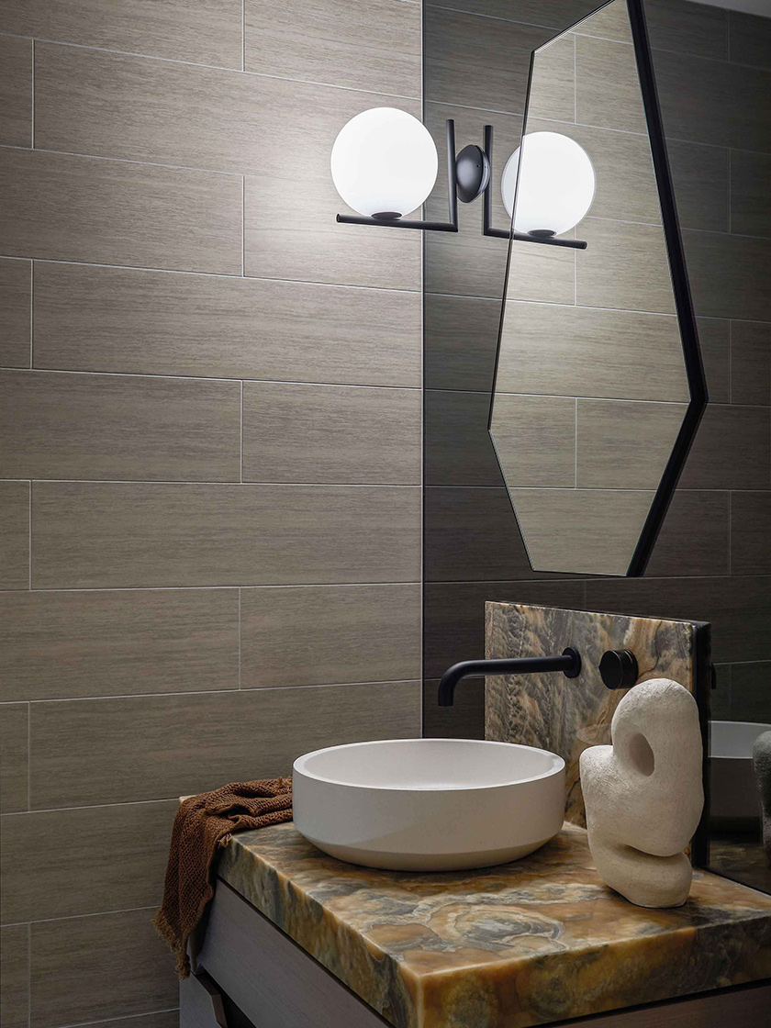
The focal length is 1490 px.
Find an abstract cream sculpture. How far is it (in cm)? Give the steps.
Position in the image: (647, 794)
Endpoints: (639, 905), (655, 678)
Span in the image = sqrt((655 - 639)^2 + (905 - 678)^2) = 228 px
Real span: about 29.2 cm
Depth = focal length * real span / span in the image = 1490 * 29.2 / 228 = 190.8 cm
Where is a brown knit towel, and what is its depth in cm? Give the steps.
Position in the image: (203, 846)
Endpoints: (160, 934), (262, 778)
Span in the image = sqrt((262 - 160)^2 + (934 - 778)^2) = 186 px
Real span: about 29.6 cm
Depth = focal length * real span / span in the image = 1490 * 29.6 / 186 = 237.1 cm
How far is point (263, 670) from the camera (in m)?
2.637
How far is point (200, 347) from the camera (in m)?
2.604
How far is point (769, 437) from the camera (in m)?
1.966
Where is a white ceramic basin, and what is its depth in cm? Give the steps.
Position in the image: (428, 801)
Endpoints: (292, 803), (564, 801)
Span in the image = sqrt((564 - 292)^2 + (803 - 801)^2) = 272 px
Real span: about 37.5 cm
Depth = focal length * real span / span in the image = 1490 * 37.5 / 272 = 205.4 cm
